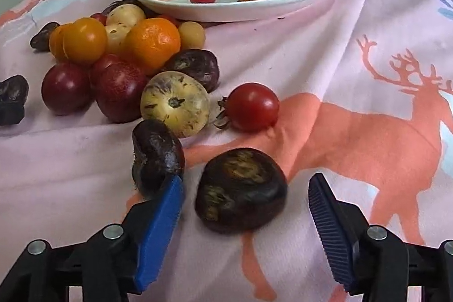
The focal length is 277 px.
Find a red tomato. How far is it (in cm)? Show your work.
Position in the image: (251, 106)
Opposite edges: (226, 120), (276, 95)
Span in the image = sqrt((276 - 226)^2 + (120 - 95)^2) = 56 px
Actual span: about 3.3 cm
Depth = focal length * actual span / span in the image = 277 * 3.3 / 56 = 16.3 cm
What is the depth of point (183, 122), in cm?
14.4
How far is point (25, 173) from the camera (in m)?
0.14
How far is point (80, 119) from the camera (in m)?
0.18
